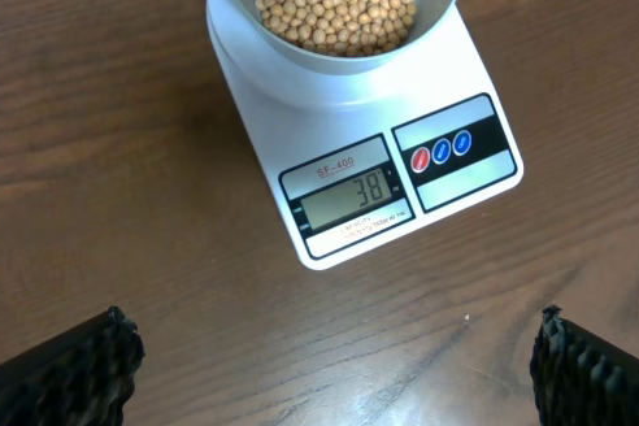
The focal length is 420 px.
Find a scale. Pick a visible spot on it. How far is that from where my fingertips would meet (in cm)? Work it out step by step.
Where the fingertips would meet: pixel (336, 342), depth ≈ 9.5 cm
Scale: pixel (383, 142), depth ≈ 25.4 cm
Forward = object depth − fingertip depth = 25.4 − 9.5 = 15.9 cm
Right of the fingertips ≈ 2.7 cm
Down from the fingertips ≈ -6.4 cm
Distance = √(forward² + right² + down²) = √(15.9² + 2.7² + (-6.4)²) = 17.4 cm
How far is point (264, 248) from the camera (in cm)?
25.9
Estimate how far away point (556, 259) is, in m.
0.275
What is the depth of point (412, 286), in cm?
26.4
